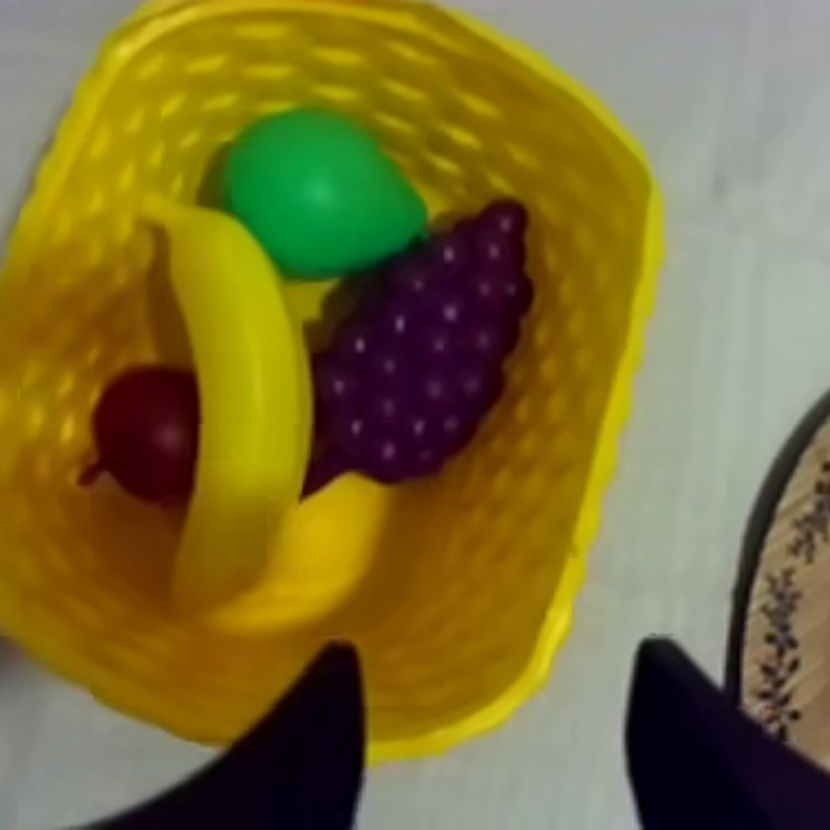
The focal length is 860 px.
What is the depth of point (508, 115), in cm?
28.1
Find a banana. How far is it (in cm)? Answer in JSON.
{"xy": [248, 420], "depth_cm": 25.7}
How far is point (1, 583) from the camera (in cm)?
21.0
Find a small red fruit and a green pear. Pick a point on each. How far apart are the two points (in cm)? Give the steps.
Small red fruit: pixel (146, 431), depth ≈ 27.8 cm
Green pear: pixel (316, 186), depth ≈ 28.8 cm
Difference across the image ≈ 10.3 cm
Depth difference = 28.8 - 27.8 = 1.0 cm
Straight-line distance = sqrt(difference across the image^2 + depth difference^2) = sqrt(10.3^2 + 1.0^2) = 10.3 cm
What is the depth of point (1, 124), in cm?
32.8
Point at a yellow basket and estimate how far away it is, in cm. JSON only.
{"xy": [621, 398], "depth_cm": 25.3}
